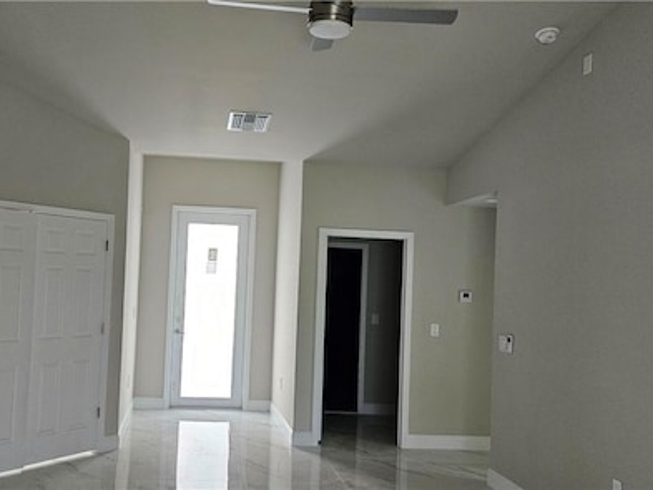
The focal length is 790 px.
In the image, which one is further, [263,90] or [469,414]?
[469,414]

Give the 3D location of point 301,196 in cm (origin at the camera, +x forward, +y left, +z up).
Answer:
(682, 22, 41)

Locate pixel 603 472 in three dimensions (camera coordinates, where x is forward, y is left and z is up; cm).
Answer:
(424, -143, -118)

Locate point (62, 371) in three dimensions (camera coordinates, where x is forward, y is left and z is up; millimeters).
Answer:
(5675, 1934, -926)

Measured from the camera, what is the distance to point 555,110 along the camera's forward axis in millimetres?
4969

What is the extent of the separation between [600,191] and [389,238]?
105 inches

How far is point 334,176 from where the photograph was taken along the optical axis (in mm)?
6864

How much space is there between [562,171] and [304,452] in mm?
3097

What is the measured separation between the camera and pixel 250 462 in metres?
6.01

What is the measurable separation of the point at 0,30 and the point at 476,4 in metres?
2.57

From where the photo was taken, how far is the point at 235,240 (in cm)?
834

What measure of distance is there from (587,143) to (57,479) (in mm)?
3945

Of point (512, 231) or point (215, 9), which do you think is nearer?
point (215, 9)

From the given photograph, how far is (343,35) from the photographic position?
12.2ft

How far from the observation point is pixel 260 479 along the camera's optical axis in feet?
18.1

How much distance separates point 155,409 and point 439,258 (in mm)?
3372

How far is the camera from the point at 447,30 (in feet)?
14.5

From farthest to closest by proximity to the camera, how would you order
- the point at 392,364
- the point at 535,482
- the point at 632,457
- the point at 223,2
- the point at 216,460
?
the point at 392,364
the point at 216,460
the point at 535,482
the point at 632,457
the point at 223,2

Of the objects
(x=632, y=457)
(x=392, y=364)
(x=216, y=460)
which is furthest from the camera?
(x=392, y=364)

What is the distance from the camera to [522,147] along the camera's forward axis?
215 inches

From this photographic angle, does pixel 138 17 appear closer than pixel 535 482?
Yes

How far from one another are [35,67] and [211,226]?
367cm

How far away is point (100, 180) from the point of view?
237 inches
